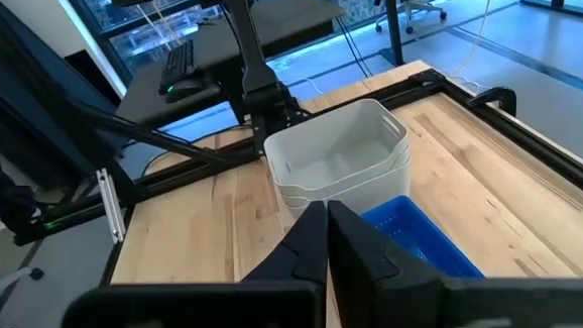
### In this picture, how far from the camera is point (479, 30)?
111.3 inches, roughly.

### Depth-wise, which is further back, point (105, 156) or point (547, 259)?
Point (105, 156) is the farther one.

### farther from camera: point (295, 172) or point (494, 241)?
Probably point (295, 172).

### From the camera's viewpoint, is point (92, 76) closer in than point (130, 222)?
no

### how far apart point (547, 259) and point (105, 156)
29.1 inches

### How much distance lies between point (479, 30) and point (494, 241), point to point?
I get 121.2 inches.

